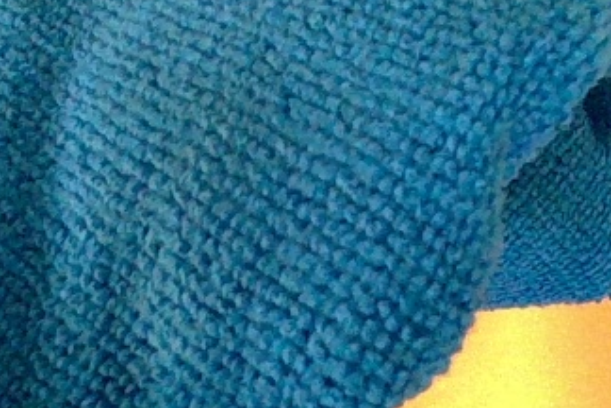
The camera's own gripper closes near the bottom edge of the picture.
### I need to line up with the blue towel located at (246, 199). How far sideways?
Roughly 0.008 metres to the left.

### up or down in the cam view to aim at the blue towel
Head up to aim at the blue towel.

